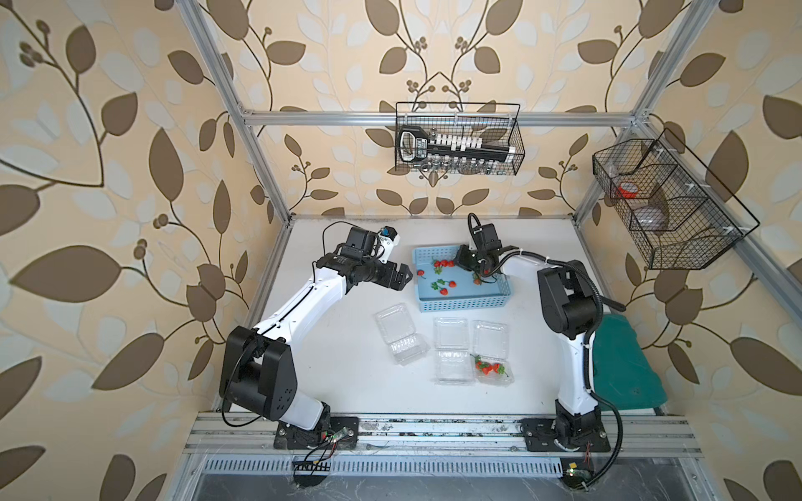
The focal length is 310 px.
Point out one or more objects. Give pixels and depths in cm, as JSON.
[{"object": "black white tool set", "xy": [432, 151], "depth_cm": 87.4}, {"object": "red tape roll", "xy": [626, 190], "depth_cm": 82.9}]
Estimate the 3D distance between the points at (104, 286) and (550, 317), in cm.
83.4
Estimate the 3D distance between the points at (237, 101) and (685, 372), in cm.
143.7
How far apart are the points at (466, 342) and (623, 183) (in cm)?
65.3
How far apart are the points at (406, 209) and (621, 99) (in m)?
0.785
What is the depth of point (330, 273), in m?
0.586
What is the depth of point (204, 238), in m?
0.797
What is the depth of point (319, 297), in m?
0.534
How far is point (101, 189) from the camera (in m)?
0.549
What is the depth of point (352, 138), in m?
1.012
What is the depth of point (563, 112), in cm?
92.9
